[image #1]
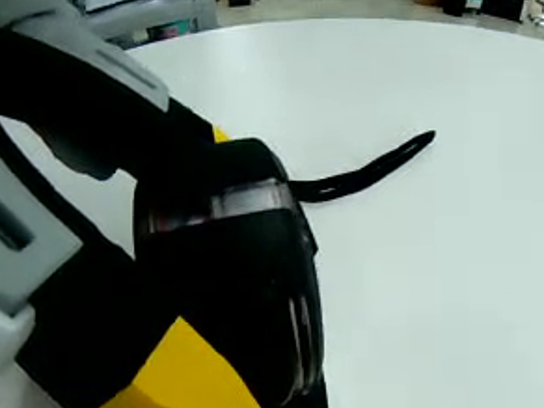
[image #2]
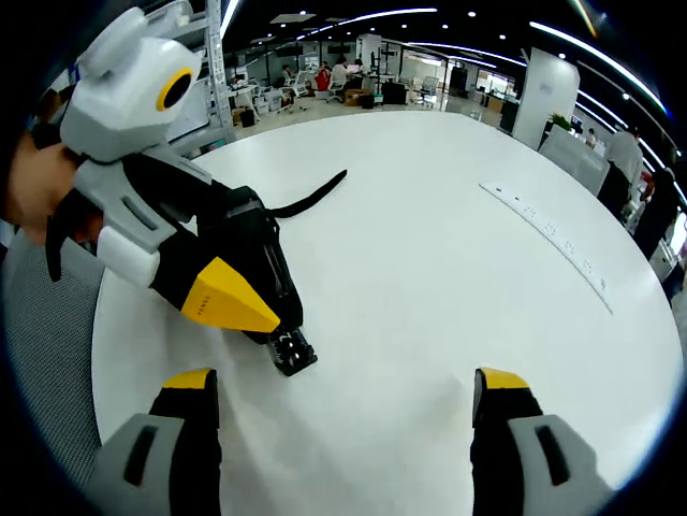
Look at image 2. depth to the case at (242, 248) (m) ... 0.112
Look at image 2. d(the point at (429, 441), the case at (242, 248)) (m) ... 0.158
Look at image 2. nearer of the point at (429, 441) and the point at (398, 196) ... point at (429, 441)
